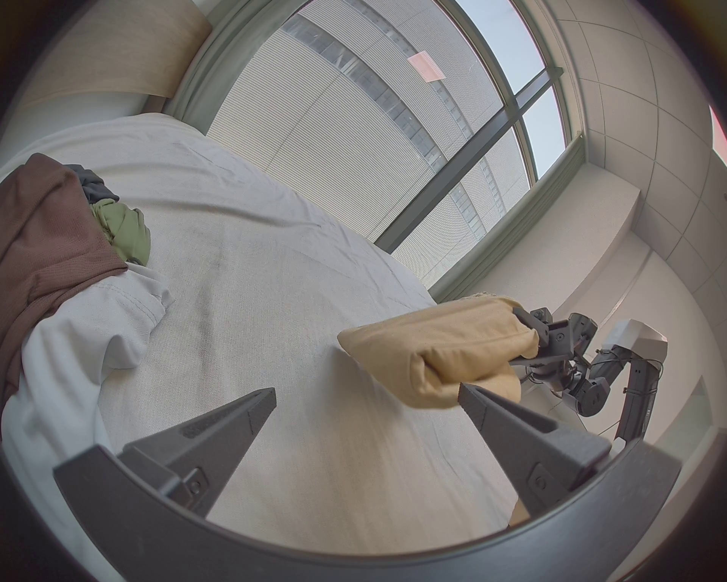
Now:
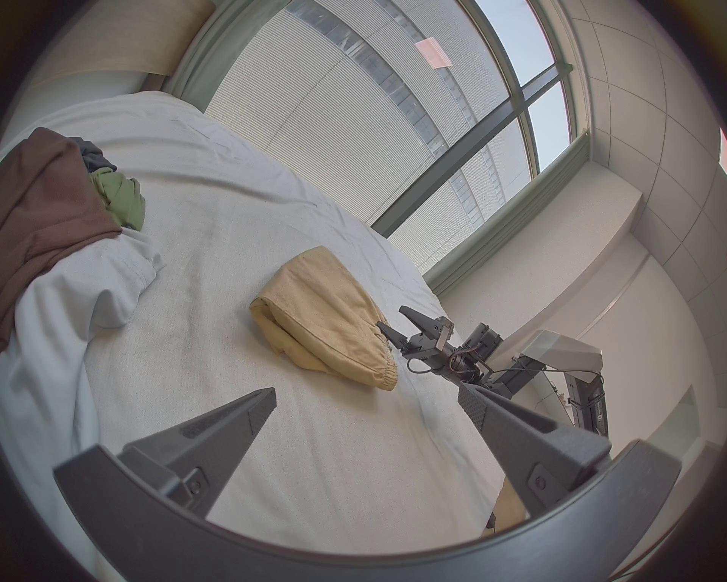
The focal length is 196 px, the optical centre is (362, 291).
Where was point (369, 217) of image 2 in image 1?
[371, 233]
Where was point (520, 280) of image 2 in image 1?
[525, 288]
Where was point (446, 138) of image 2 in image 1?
[443, 149]
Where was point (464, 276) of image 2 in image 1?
[469, 287]
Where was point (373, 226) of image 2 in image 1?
[376, 243]
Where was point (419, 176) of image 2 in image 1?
[420, 190]
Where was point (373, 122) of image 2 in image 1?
[372, 140]
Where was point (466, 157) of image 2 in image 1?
[465, 169]
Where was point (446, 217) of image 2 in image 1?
[448, 230]
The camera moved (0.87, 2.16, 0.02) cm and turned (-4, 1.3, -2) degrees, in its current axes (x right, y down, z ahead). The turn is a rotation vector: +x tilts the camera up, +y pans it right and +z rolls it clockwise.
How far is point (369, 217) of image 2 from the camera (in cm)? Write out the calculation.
In image 1: (371, 233)
Lens distortion: small
Corrected for the turn = (371, 233) rotated by (4, -1.3, 2) degrees = (369, 218)
Parallax in y = 218 - 217 = 1 px, too small to triangulate
Depth ≈ 141.7 cm
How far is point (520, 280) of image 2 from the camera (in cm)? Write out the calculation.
In image 1: (525, 288)
Lens distortion: too large to triangulate
Depth ≈ 160.1 cm
